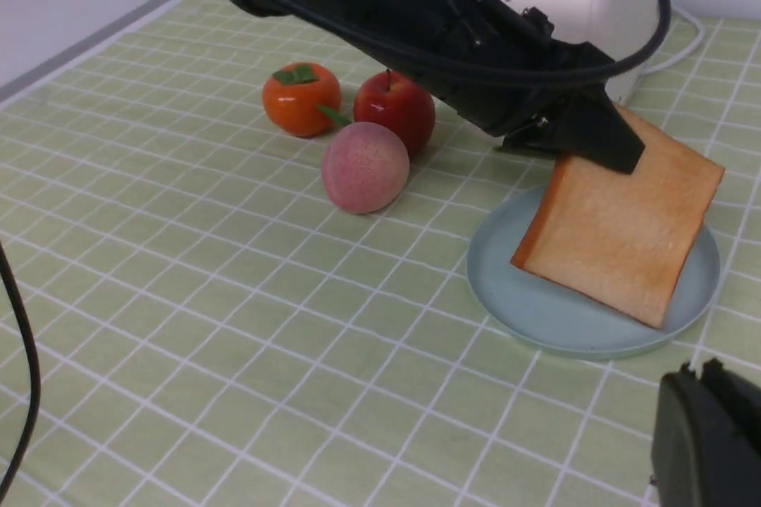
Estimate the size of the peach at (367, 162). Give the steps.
True size: about 8.4 cm
Edges: (339, 208), (388, 130)
Apparent size = sqrt((388 - 339)^2 + (208 - 130)^2) = 92 px
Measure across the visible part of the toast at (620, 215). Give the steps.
True size: about 12.4 cm
Edges: (585, 295), (659, 129)
Apparent size = sqrt((659 - 585)^2 + (295 - 129)^2) = 182 px
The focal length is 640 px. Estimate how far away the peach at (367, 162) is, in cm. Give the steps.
Distance = focal length * true size / apparent size = 640 * 8.4 / 92 = 58.4 cm
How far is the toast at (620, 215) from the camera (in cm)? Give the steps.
Distance = focal length * true size / apparent size = 640 * 12.4 / 182 = 43.6 cm
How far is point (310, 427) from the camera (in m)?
0.439
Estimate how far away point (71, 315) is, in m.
0.562
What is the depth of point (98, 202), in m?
0.692
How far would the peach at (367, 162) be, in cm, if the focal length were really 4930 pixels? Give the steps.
Distance = focal length * true size / apparent size = 4930 * 8.4 / 92 = 450.1 cm
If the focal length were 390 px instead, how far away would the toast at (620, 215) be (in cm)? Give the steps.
Distance = focal length * true size / apparent size = 390 * 12.4 / 182 = 26.6 cm
